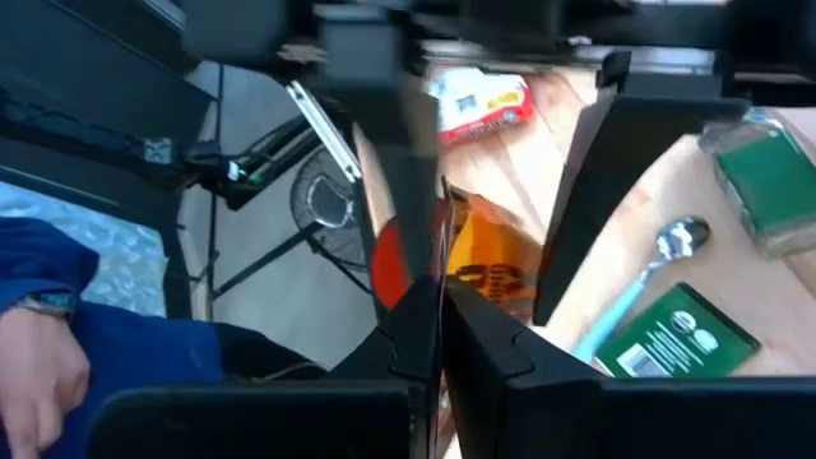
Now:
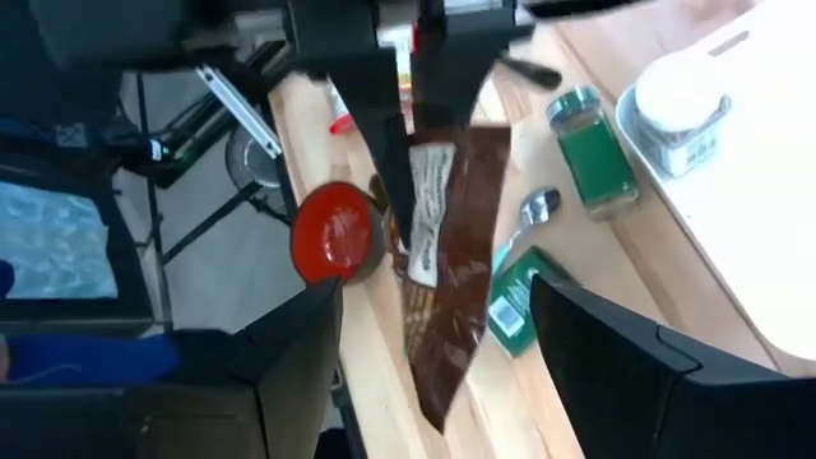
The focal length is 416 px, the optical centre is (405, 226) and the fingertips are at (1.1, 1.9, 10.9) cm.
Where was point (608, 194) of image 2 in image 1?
[801, 217]
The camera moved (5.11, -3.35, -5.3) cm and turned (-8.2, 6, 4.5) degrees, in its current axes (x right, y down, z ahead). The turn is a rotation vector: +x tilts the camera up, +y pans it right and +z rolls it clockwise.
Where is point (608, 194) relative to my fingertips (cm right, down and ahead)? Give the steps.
Same point in image 1: (801, 217)
Lens distortion: small
With the camera's turn undone = (801, 217) rotated by (8.2, -6, -4.5) degrees = (727, 133)
Parallax in x = 727 − 608 = 119 px
Pixels from centre = 727 − 405 = 322 px
Depth = (focal length × move right − pixels from centre × move ahead) / parallax = (416 × 5.11 − 322 × (-5.3)) / 119 = (2125.76 − (-1706.6)) / 119 = 3832.36 / 119 = 32.2 cm
Right of the camera = (x − centre x) × depth / focal length = (608 − 405) × 32.2 / 416 = 15.7 cm
Down from the camera = (y − centre y) × depth / focal length = (194 − 226) × 32.2 / 416 = -2.5 cm
Offset = (right, down, depth) − fingertips = (15.7, -2.5, 32.2) − (1.1, 1.9, 10.9) = (14.6, -4.4, 21.3) cm
If I closed now, would that point be between the fingertips? no
